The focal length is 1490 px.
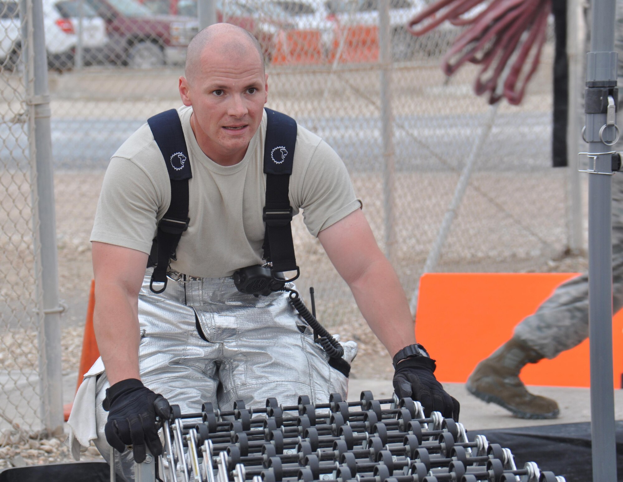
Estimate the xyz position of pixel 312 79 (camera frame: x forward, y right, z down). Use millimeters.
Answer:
(9273, 7, -1003)

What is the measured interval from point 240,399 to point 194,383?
0.50 feet

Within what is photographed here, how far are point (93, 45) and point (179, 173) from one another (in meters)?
16.3

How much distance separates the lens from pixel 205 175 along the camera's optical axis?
475 cm

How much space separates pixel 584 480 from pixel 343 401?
7.54ft

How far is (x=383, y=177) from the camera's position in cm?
1000

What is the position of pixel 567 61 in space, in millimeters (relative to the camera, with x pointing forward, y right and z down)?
(11992, 2056, -1445)

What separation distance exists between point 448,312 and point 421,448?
4.63 m

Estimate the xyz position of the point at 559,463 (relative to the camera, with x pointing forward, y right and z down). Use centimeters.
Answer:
(609, 101, 91)

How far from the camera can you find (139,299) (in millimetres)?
5090

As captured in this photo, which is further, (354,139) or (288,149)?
(354,139)

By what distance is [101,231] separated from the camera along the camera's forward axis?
4406mm

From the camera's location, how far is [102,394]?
4.46 metres

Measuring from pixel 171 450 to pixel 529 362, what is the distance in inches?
140

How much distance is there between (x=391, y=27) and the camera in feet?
33.6

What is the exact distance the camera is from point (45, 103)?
645 centimetres

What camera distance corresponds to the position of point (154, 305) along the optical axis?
501 cm

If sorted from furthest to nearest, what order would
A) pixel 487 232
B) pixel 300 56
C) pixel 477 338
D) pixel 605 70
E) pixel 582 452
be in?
1. pixel 487 232
2. pixel 300 56
3. pixel 477 338
4. pixel 582 452
5. pixel 605 70

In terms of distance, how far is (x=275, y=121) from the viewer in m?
4.89

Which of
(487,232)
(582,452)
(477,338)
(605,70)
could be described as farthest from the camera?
(487,232)

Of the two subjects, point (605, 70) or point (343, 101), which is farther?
point (343, 101)

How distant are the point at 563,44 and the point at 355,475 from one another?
9147mm

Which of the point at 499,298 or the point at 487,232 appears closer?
the point at 499,298
